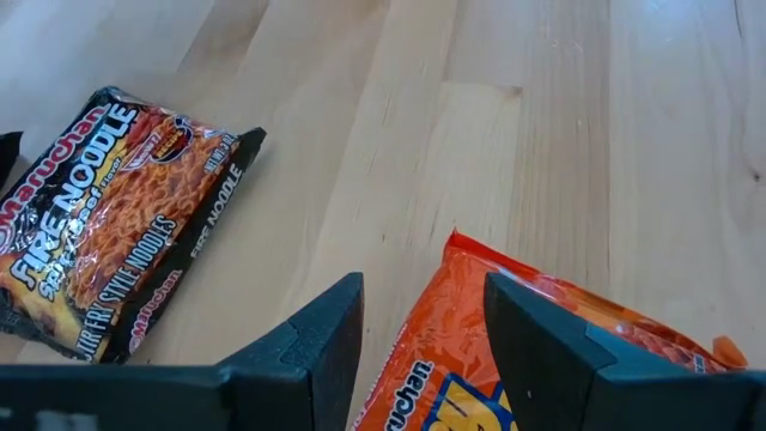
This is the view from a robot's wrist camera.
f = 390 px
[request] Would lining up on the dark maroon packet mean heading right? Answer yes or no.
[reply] no
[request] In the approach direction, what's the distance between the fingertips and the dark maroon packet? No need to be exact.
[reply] approx. 8 centimeters
